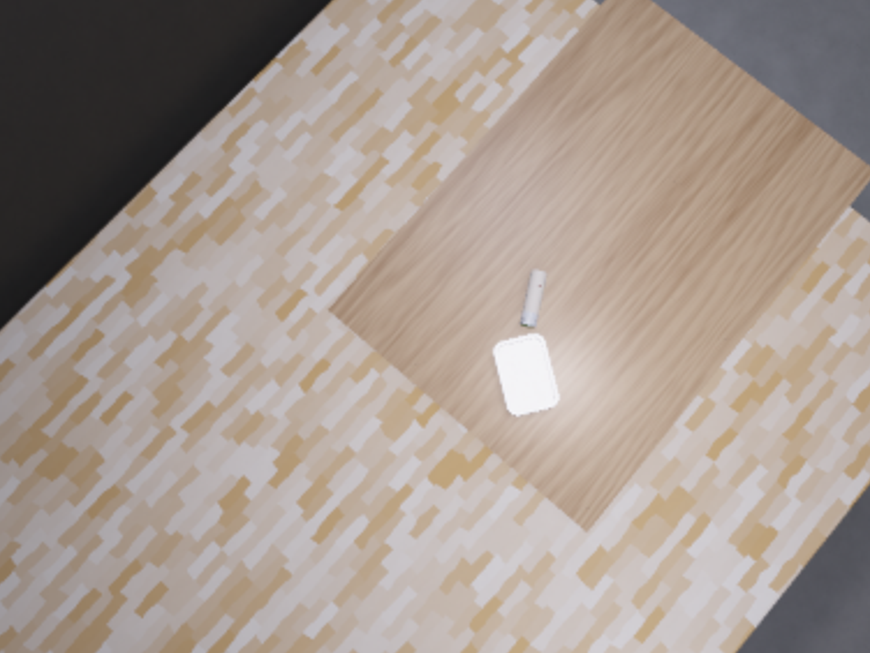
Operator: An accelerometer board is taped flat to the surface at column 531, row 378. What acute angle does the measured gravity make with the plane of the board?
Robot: 90°
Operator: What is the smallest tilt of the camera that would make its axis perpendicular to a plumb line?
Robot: 80°
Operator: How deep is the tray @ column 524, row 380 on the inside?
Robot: 0.3 in
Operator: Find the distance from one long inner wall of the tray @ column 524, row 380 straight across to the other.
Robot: 2.2 in
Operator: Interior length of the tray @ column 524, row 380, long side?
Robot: 3.3 in
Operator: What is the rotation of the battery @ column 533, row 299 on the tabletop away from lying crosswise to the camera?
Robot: 77°
